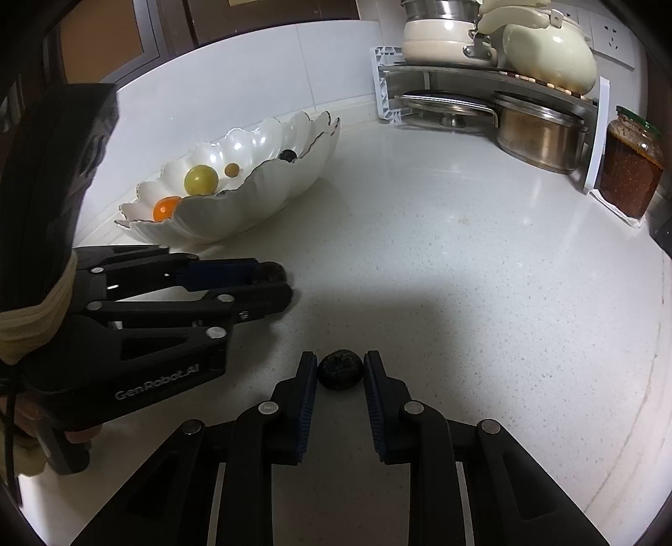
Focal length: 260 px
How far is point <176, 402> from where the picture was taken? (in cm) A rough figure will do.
Close to 13 cm.
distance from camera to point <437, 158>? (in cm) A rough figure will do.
I'd estimate 29 cm.
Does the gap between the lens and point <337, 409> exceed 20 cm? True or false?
false
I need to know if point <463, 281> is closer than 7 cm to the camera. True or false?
false
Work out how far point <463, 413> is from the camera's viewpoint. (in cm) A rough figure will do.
About 10 cm from the camera.
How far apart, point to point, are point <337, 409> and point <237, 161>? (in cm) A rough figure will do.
~38 cm
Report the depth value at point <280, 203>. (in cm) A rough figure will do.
About 21 cm from the camera.
